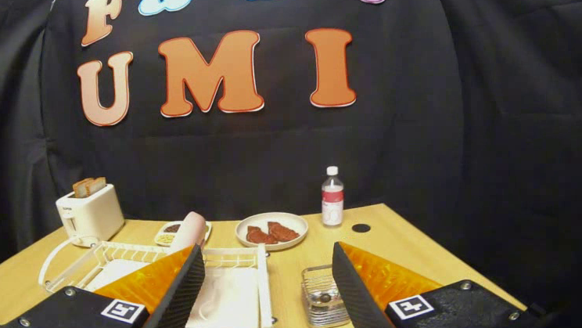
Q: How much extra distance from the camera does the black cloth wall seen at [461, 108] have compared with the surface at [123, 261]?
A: 12.4 inches.
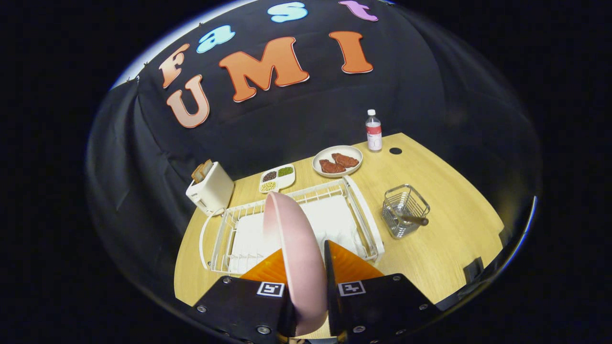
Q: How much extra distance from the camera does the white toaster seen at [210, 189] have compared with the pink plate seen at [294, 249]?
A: 15.1 inches.
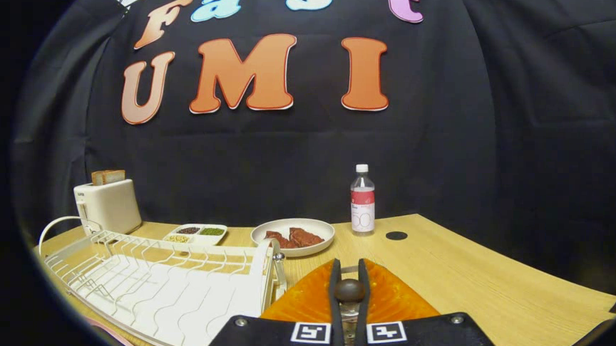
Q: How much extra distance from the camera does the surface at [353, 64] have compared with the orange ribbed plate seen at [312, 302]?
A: 22.1 inches.
